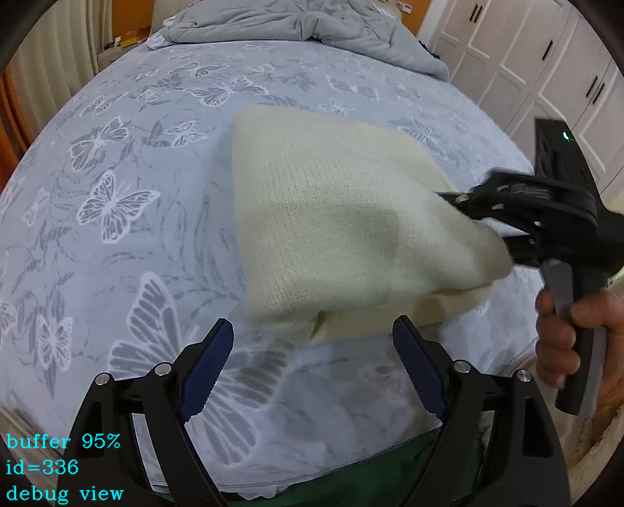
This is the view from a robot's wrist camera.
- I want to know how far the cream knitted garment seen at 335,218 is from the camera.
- 5.1 in
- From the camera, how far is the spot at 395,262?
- 5.3 in
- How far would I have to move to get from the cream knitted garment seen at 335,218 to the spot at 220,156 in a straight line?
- 8.1 in
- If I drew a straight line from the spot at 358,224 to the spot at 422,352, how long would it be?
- 3.0 in
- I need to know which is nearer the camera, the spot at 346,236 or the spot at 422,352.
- the spot at 422,352
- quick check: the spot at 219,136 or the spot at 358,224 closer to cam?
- the spot at 358,224
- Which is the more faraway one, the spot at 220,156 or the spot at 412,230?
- the spot at 220,156
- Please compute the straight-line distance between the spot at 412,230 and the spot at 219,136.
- 11.0 in
